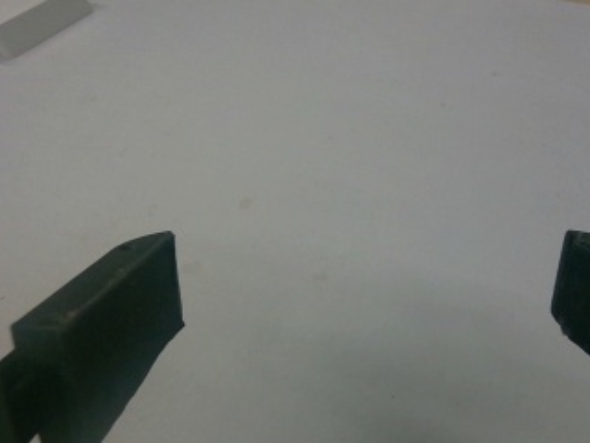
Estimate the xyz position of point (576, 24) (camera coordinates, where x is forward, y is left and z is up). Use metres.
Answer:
(0.288, -0.215, 0.151)

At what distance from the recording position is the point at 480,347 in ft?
0.479

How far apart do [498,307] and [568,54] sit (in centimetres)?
21.7

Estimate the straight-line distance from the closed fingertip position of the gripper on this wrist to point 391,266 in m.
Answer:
0.068

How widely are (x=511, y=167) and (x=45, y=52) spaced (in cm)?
36.3

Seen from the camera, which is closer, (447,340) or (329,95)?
(447,340)

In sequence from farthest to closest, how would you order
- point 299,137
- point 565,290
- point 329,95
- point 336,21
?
point 336,21 > point 329,95 > point 299,137 > point 565,290

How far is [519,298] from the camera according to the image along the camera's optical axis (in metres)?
0.156

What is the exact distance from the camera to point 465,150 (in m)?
0.215

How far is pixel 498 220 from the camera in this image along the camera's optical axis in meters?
0.182

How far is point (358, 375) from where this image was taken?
14.5 cm

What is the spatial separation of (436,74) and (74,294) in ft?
0.854

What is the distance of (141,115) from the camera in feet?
0.878

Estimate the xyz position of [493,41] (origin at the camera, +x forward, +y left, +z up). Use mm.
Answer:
(284, -147, 133)

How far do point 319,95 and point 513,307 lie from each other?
0.174 metres

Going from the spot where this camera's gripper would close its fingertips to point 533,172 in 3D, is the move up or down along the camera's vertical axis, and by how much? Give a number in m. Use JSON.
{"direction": "up", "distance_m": 0.032}

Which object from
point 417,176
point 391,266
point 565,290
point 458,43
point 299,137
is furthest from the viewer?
point 458,43

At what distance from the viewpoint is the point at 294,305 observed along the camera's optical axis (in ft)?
0.548

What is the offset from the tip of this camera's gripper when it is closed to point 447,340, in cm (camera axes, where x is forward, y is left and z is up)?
(3.8, -4.0, -3.9)

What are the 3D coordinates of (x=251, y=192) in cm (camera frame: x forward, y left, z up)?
(21.2, 2.2, 1.5)

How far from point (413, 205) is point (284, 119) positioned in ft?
0.334

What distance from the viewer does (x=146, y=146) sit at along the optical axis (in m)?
0.246

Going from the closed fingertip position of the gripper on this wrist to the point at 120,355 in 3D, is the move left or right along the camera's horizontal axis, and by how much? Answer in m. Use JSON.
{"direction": "left", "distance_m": 0.049}

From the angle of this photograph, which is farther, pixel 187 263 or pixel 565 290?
pixel 187 263

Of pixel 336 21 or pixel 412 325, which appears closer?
pixel 412 325

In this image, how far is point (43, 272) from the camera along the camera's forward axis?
0.194 metres

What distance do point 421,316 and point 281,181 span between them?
0.329ft
